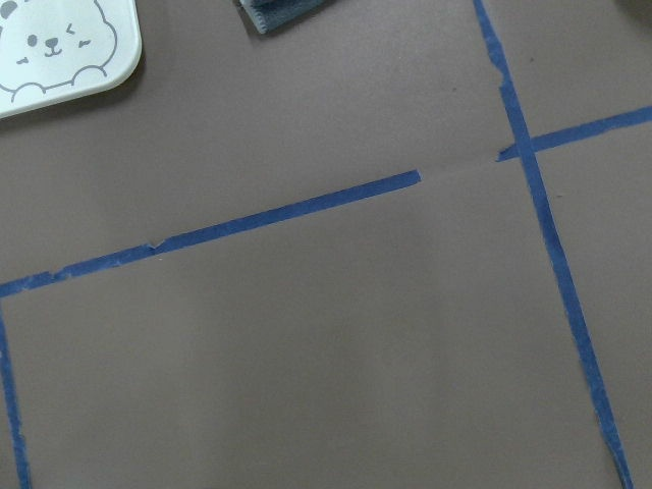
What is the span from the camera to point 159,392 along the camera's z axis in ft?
1.081

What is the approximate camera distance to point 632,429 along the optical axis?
29.6 cm

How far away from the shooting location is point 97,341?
337 mm

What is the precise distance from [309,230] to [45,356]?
0.696ft

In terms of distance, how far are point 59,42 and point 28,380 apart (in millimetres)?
254

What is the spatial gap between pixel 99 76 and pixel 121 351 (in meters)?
0.203

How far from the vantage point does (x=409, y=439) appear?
1.016 feet

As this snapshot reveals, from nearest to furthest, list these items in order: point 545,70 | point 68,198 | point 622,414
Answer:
point 622,414 → point 545,70 → point 68,198

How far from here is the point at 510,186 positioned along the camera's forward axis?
316 mm

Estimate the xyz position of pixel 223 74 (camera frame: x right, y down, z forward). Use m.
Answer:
(-0.076, -0.123, 0.344)

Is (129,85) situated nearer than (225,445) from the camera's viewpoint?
No

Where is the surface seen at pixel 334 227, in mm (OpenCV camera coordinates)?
(5, -11, 326)

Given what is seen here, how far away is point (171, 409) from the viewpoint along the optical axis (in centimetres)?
32.8

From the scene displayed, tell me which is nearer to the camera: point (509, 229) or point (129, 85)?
point (509, 229)

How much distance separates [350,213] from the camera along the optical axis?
32.6 cm

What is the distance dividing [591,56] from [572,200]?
99 millimetres

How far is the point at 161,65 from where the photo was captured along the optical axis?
35.0 cm

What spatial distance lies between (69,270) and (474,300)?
0.288 metres

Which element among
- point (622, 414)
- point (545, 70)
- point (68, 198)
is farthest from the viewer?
point (68, 198)

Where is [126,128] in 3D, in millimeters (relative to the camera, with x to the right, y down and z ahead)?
(-148, -84, 348)

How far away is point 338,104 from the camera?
0.333m

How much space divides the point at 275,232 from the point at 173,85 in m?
0.135

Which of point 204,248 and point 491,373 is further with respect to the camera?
point 204,248
